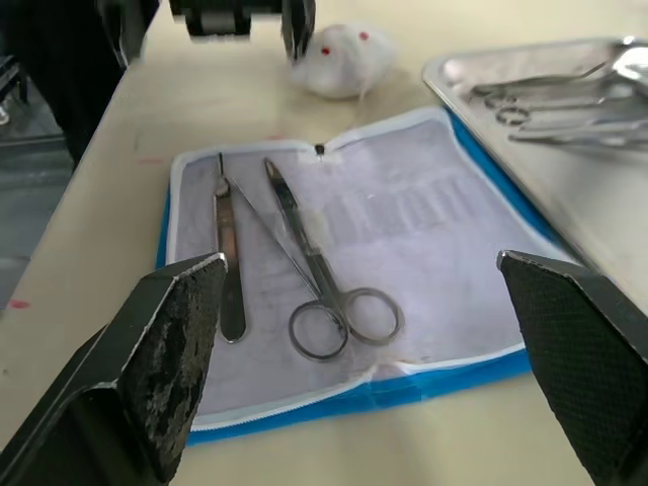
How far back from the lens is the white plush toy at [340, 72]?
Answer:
27.8 centimetres.
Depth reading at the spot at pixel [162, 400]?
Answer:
6.5 centimetres.
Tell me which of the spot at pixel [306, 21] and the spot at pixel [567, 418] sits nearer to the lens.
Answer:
The spot at pixel [567, 418].
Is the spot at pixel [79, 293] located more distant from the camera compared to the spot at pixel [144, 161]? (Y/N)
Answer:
N.
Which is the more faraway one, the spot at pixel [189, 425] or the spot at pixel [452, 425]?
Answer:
The spot at pixel [452, 425].
